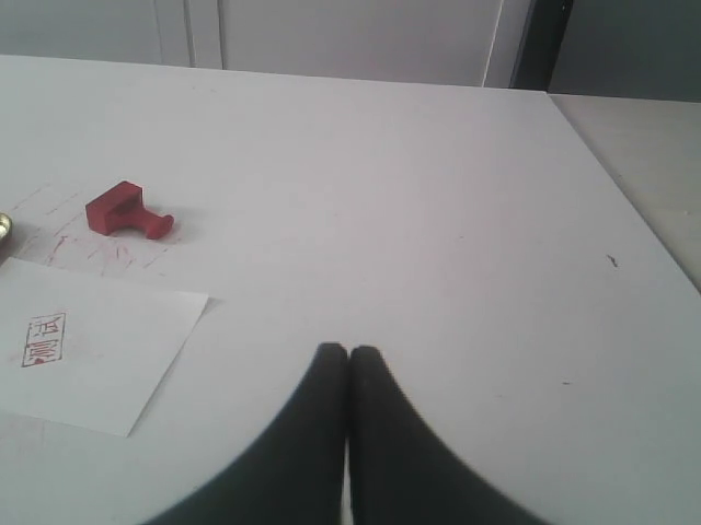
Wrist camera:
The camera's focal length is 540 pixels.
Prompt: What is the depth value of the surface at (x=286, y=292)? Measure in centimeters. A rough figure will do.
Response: The camera is 37 cm from the surface at (x=286, y=292).

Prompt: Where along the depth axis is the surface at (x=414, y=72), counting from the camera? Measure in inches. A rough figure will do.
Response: Looks like 30 in.

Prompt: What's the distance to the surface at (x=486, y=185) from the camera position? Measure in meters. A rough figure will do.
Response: I'd say 0.49 m.

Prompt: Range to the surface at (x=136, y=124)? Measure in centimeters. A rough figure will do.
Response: 56 cm from the camera.

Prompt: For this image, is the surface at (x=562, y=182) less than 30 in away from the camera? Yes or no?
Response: yes

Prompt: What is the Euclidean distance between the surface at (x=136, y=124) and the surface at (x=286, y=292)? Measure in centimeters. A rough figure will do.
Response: roughly 31 cm

